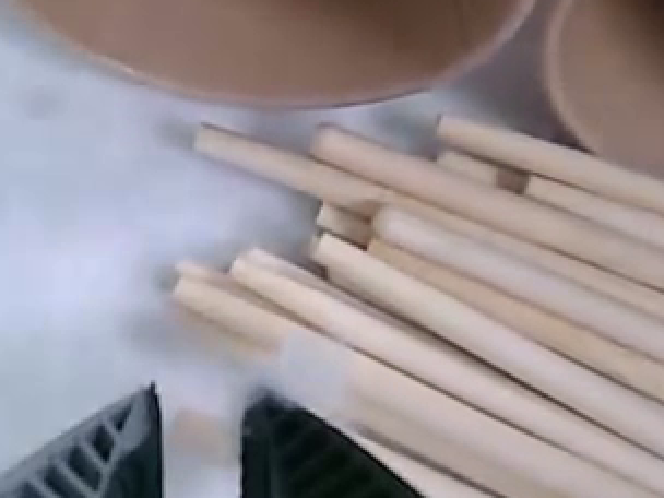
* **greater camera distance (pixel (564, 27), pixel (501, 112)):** Pixel (501, 112).
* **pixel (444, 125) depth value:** 15.0 cm.
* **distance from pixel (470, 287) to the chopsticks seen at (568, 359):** 1.7 cm.
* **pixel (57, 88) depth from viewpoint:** 15.2 cm.
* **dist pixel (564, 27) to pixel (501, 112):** 3.0 cm.
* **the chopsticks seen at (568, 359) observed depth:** 14.6 cm.
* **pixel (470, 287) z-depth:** 14.3 cm.
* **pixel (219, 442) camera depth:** 14.1 cm.
